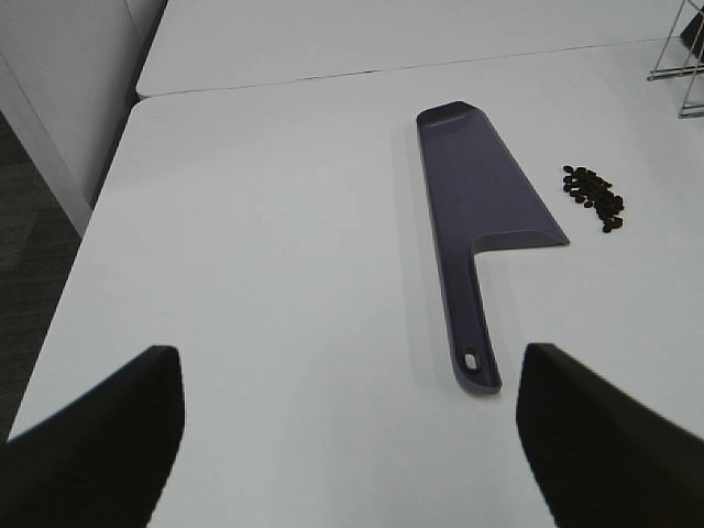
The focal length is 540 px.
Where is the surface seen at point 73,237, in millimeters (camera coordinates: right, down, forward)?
(-796, -9, 1575)

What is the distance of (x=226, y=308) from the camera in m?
0.461

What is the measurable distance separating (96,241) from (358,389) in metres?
0.301

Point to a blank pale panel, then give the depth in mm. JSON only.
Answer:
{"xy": [55, 56], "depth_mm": 562}

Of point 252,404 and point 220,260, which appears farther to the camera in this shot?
point 220,260

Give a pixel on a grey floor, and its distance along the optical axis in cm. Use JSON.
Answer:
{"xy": [28, 243], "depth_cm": 157.3}

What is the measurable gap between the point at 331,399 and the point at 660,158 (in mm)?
408

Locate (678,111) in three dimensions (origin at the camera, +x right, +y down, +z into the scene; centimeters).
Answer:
(35.5, -13.9, 59.3)

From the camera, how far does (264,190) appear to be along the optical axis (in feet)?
1.830

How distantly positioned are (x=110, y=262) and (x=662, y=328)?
0.472 m

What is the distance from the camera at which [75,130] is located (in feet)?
1.916

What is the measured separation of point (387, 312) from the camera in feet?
1.459

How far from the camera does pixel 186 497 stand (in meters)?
0.358

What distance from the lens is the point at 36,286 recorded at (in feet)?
4.801

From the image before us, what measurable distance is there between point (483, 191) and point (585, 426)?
45.4 centimetres

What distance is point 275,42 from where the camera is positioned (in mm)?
761

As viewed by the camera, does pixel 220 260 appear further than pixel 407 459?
Yes

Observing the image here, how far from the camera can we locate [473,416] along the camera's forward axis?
38.0cm

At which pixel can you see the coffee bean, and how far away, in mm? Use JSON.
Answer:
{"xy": [593, 198], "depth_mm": 518}

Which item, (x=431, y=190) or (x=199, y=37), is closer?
(x=431, y=190)
